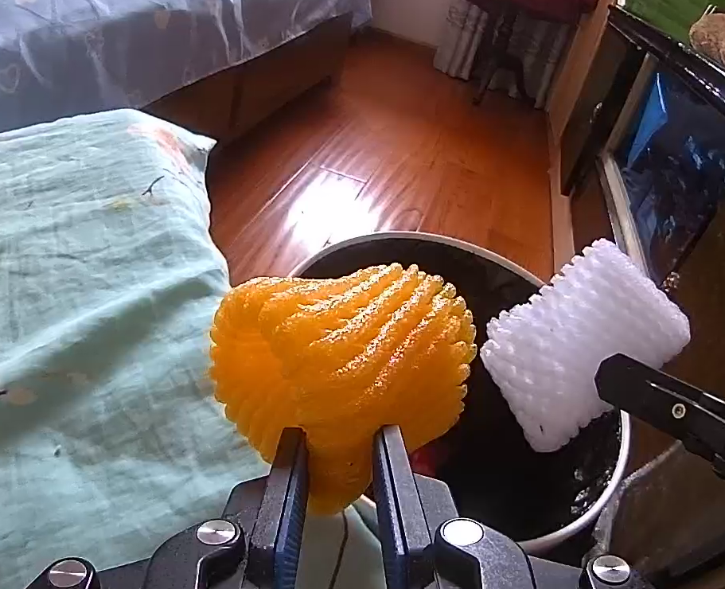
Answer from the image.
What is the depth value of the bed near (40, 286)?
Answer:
7.5 inches
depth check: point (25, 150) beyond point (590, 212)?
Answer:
No
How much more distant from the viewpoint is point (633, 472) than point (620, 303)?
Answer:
13.5 inches
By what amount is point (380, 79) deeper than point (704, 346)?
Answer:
58.2 inches
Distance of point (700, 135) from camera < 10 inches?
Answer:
No
